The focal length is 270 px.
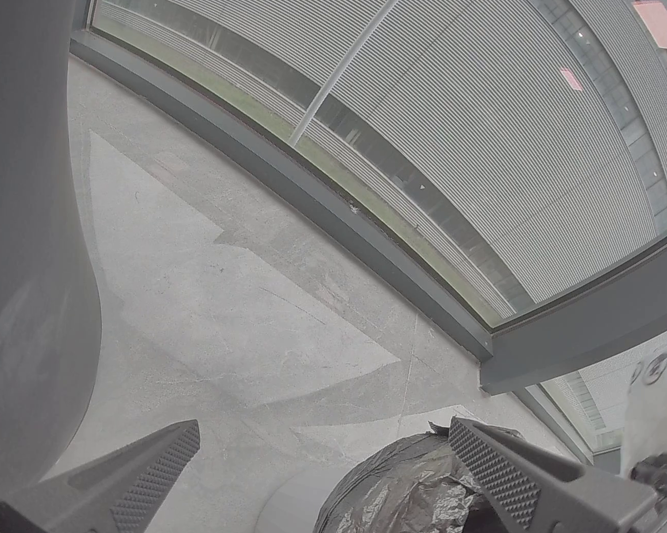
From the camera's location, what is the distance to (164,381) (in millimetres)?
240

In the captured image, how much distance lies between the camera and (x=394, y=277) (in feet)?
1.763

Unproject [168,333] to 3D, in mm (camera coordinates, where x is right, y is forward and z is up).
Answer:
(-192, 269, -75)

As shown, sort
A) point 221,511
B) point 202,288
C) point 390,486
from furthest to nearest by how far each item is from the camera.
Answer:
1. point 202,288
2. point 221,511
3. point 390,486

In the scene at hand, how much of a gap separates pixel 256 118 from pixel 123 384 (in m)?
0.510

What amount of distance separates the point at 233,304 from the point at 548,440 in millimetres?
1213

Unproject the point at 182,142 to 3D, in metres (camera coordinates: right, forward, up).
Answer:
(-0.272, 0.422, 0.233)

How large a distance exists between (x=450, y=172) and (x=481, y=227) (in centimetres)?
13.2

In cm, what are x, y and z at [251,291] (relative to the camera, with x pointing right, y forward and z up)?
(-11.6, 36.2, -3.4)

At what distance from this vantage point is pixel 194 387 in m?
0.257

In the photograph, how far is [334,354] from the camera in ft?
1.281

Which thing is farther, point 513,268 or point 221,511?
point 513,268

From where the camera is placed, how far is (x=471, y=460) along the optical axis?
0.236 ft

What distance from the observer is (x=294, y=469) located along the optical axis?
0.269 meters

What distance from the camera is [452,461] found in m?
0.121

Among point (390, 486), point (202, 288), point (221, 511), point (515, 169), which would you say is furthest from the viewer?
point (515, 169)

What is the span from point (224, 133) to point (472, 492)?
0.565 m

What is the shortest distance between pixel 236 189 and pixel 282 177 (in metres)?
0.086

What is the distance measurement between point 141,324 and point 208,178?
0.270m

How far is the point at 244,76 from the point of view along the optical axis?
442 mm

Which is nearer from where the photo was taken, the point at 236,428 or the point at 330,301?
the point at 236,428

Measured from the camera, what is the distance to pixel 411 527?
8.8cm

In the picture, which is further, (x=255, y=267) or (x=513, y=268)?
(x=513, y=268)
